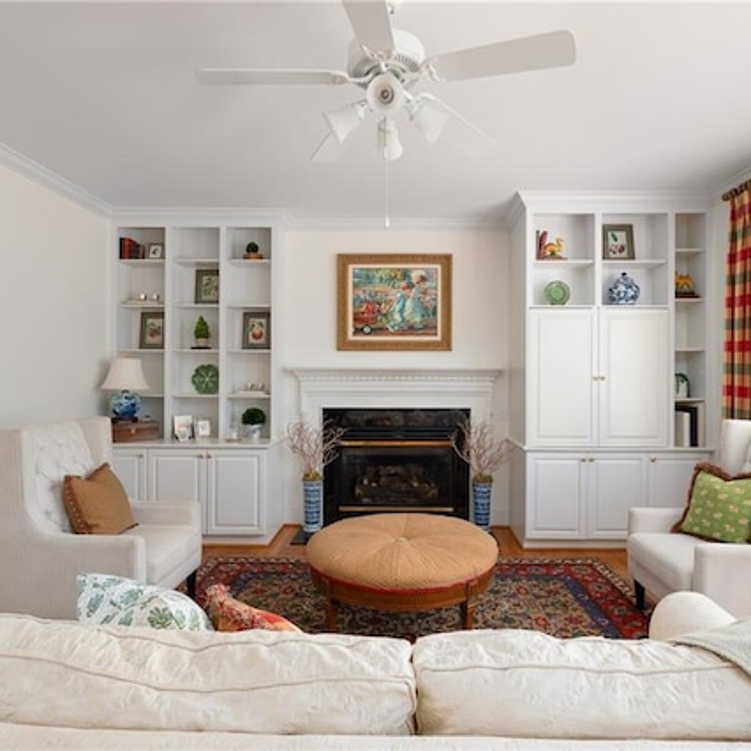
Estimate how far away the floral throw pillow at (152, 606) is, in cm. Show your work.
Edges: (76, 602), (205, 612)
True size ≈ 29.8 cm
Size in pixels = √((205 - 76)² + (612 - 602)²) = 129 px
Focal length ≈ 490 px
Depth = focal length × true size / size in pixels = 490 × 29.8 / 129 = 113.2 cm
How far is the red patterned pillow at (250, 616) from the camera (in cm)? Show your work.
Edges: (212, 584), (301, 632)
True size ≈ 24.5 cm
Size in pixels = √((301 - 212)² + (632 - 584)²) = 101 px
Depth = focal length × true size / size in pixels = 490 × 24.5 / 101 = 118.9 cm
